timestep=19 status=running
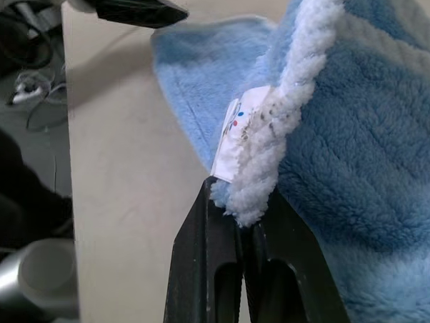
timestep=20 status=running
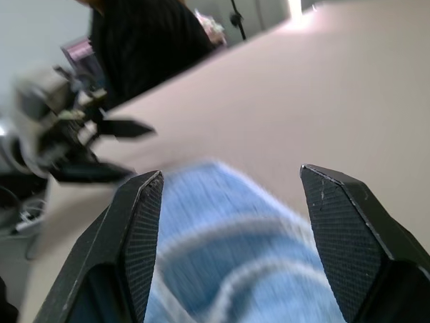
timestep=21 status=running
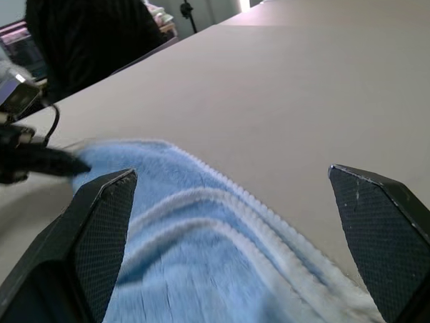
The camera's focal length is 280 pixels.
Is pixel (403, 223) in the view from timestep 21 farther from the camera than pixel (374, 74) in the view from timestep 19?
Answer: no
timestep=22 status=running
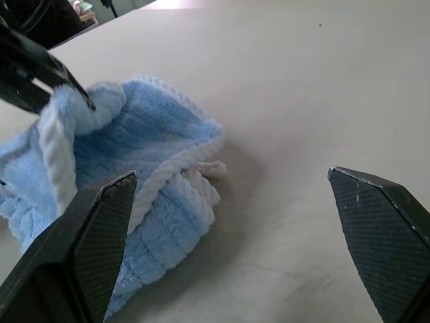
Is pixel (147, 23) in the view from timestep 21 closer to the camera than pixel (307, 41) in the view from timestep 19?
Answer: no
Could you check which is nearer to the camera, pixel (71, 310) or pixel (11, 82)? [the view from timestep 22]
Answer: pixel (71, 310)
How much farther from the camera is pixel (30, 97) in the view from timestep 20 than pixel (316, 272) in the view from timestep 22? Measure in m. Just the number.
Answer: 0.107
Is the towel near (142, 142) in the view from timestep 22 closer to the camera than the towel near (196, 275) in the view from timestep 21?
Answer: no
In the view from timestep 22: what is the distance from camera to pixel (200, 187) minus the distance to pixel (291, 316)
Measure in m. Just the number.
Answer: 0.031
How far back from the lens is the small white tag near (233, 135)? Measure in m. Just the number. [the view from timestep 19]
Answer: 0.086
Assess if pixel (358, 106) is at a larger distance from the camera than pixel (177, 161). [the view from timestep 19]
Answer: no
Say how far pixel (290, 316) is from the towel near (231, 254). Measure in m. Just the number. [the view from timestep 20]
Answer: 0.048
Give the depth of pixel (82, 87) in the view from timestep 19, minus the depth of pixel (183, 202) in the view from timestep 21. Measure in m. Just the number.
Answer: 0.098
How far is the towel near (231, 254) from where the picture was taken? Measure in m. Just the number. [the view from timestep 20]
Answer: 0.168
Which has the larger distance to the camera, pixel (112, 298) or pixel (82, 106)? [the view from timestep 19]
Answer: pixel (82, 106)
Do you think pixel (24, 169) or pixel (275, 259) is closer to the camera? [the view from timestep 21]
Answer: pixel (275, 259)
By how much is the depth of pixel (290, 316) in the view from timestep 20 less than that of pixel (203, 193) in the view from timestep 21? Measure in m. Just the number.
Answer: 0.069
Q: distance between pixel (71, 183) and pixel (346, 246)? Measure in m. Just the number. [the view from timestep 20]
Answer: 0.267
